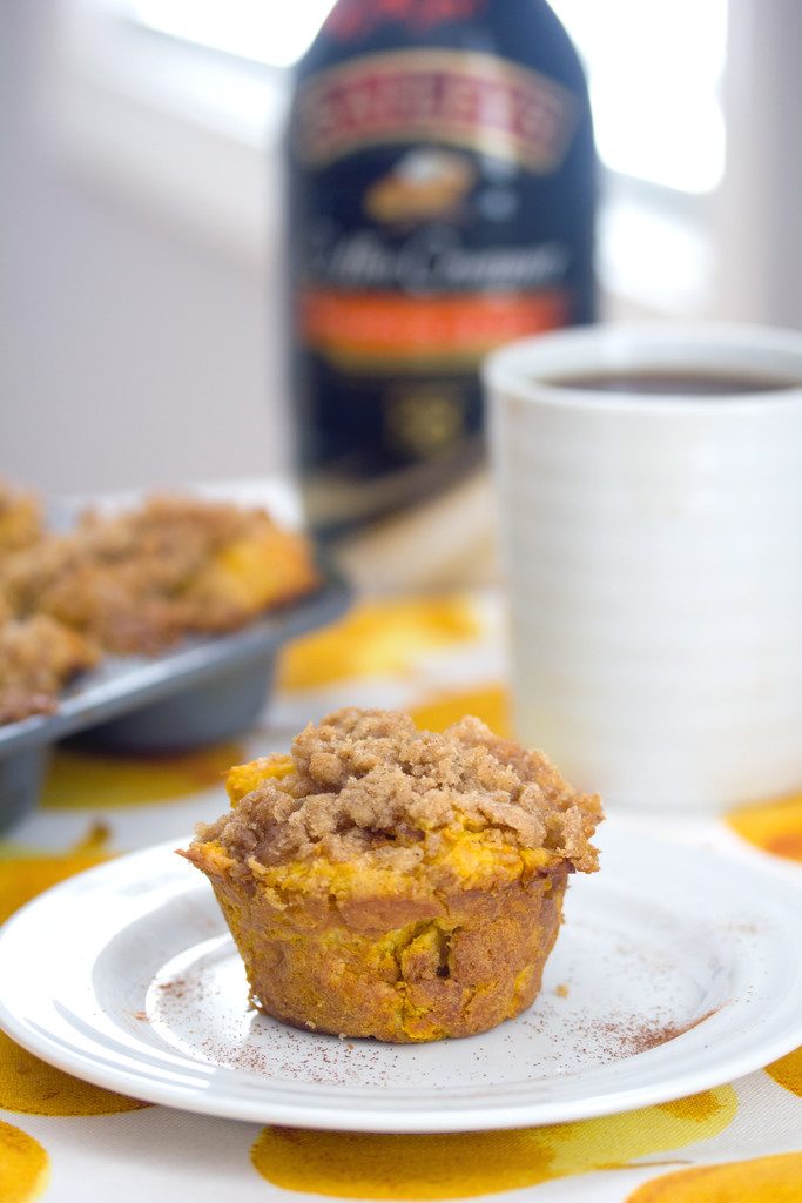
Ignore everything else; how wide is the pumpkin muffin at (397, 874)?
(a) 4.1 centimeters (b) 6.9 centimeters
(b)
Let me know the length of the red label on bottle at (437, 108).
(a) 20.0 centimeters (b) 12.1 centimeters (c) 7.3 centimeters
(c)
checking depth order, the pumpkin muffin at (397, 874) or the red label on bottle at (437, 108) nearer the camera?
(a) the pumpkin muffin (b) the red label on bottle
(a)
